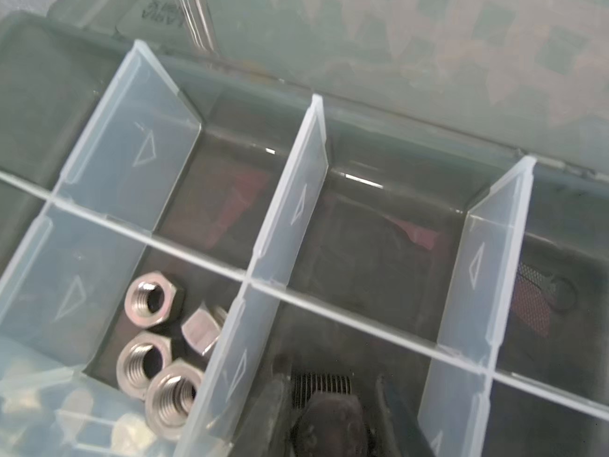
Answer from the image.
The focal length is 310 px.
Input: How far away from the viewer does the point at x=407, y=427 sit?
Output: 0.073 m
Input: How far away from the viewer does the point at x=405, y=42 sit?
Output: 0.173 m
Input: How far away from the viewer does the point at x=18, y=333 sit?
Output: 0.117 m
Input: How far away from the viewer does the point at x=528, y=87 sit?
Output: 0.156 m
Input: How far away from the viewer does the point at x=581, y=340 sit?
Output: 0.126 m
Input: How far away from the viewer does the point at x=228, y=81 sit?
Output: 0.131 m
